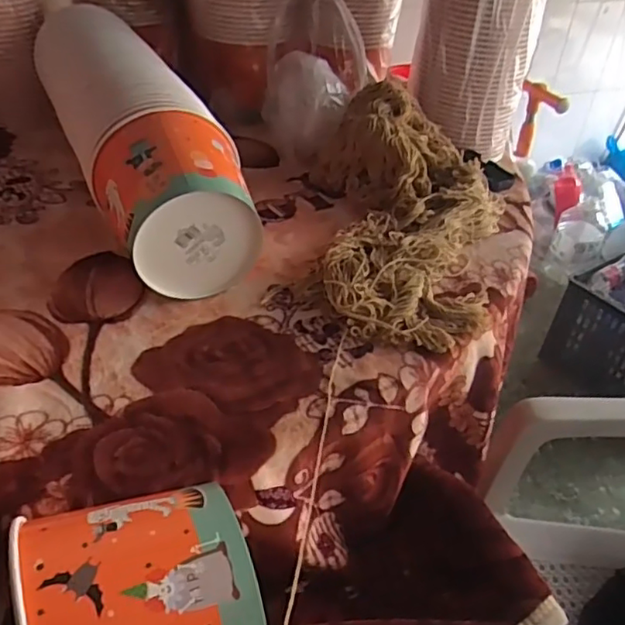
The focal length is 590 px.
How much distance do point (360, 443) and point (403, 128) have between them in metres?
0.45

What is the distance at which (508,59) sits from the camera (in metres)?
0.83

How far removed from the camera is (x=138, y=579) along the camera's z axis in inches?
13.94

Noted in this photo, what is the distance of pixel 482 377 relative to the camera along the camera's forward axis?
2.134 ft

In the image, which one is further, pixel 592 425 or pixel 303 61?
pixel 303 61

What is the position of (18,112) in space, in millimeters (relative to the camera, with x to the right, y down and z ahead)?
(-453, -308, 940)

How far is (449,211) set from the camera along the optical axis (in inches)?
29.12

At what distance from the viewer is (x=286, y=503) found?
50.8 centimetres

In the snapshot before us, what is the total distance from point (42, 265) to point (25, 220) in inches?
4.50

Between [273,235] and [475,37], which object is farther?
[475,37]

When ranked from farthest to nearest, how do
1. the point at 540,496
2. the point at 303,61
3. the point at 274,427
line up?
the point at 540,496
the point at 303,61
the point at 274,427

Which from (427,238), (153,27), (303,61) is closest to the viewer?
(427,238)

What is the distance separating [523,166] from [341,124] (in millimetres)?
1037

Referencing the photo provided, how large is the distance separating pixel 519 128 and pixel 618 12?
3.298ft

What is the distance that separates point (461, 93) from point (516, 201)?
0.18 metres

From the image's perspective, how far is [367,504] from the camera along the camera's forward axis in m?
0.56

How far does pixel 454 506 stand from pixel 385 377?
14.5cm

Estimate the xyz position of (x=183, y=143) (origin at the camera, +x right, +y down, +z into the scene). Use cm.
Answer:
(-12.6, -16.4, 58.6)

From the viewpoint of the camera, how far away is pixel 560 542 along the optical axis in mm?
813

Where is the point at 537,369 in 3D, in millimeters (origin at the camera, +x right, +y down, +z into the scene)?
(625, 157, 1600)

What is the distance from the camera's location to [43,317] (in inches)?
23.44

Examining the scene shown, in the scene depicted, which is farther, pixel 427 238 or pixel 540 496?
pixel 540 496

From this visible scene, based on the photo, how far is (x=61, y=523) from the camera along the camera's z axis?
381 mm
